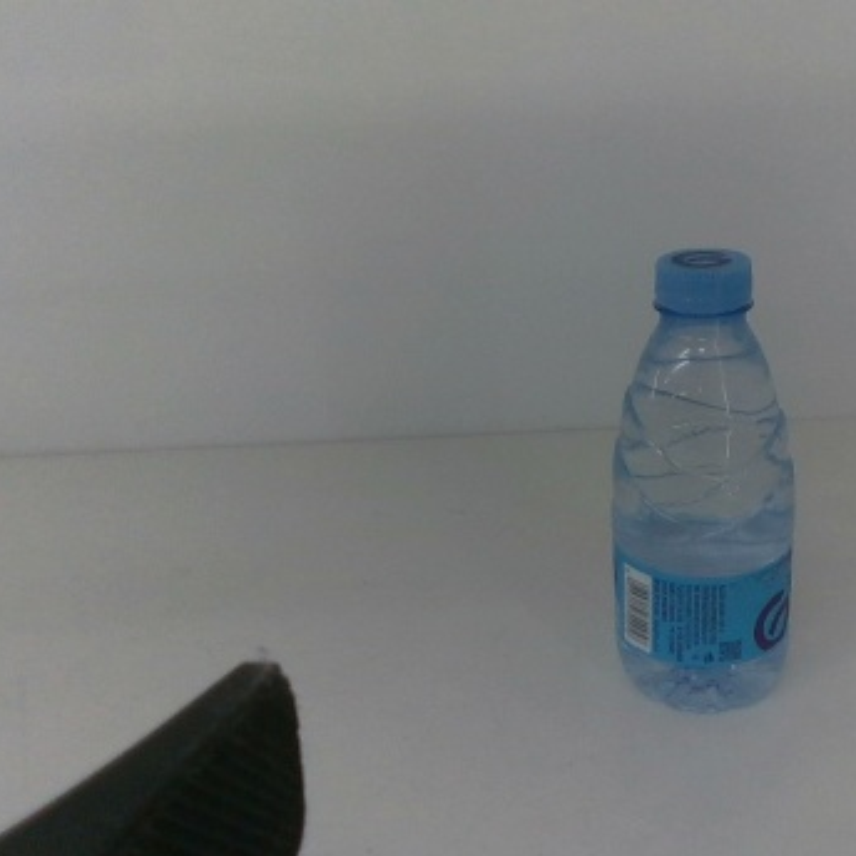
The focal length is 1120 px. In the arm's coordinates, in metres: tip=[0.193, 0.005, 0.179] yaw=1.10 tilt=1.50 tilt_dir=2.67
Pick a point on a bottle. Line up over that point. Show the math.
Bottle: at (700, 506)
Where the gripper would land: below the image
Gap right in the image ≈ 0.034 m
Gap up in the image ≈ 0.252 m
Image right, in the arm's axes = (cos(yaw), sin(yaw)) = (cos(1.10), sin(1.10)) = (0.454, 0.891)
Image up, in the arm's axes = (-sin(yaw), cos(yaw)) = (-0.891, 0.454)
Move = gap right * image right + gap up * image up = 0.034 * (0.454, 0.891) + 0.252 * (-0.891, 0.454) = (-0.209, 0.145) m
Target = tip + move = (0.193, 0.005) + (-0.209, 0.145) = (-0.016, 0.150) m
Length of the move = sqrt((-0.209)^2 + 0.145^2) = 0.254 m
Already lined up (within 0.02 m)? 0.254 >= 0.02, so no
